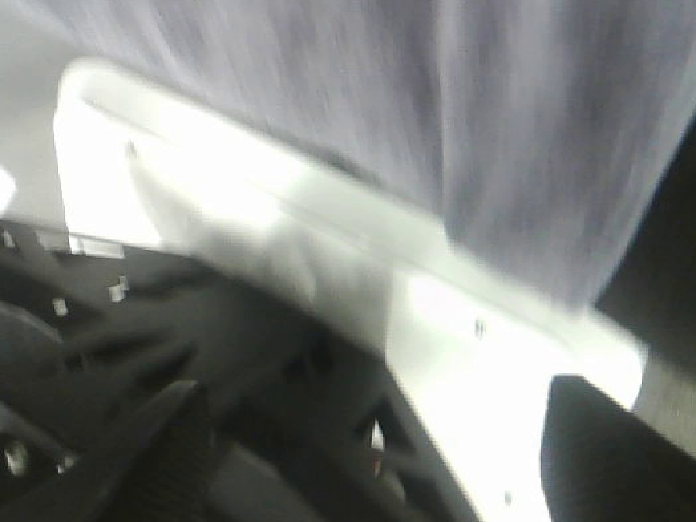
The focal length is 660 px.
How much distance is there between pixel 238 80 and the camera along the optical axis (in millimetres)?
186

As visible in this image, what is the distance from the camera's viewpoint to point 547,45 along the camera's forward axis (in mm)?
141

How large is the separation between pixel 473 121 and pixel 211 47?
0.252ft

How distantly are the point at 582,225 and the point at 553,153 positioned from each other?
2.0cm

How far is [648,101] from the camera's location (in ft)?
0.454

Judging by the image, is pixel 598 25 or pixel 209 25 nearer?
pixel 598 25

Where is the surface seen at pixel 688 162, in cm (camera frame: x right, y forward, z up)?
(7.4, 14.2, 2.1)

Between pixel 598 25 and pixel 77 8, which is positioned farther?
pixel 77 8

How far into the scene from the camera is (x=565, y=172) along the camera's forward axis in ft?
0.509

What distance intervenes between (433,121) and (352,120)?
0.91 inches

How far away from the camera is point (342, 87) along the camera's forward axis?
0.560 ft

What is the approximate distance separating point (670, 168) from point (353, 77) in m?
0.077

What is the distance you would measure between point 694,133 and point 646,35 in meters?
0.024

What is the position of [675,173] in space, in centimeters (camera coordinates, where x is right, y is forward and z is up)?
(7.2, 14.4, 1.9)

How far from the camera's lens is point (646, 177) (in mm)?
147

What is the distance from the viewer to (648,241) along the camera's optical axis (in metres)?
0.156

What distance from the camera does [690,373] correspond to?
0.562 ft

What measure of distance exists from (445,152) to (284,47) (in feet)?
0.163

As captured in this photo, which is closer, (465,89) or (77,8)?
(465,89)

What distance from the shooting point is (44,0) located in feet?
0.692

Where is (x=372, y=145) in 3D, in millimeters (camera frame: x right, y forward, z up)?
(7, 176, 31)
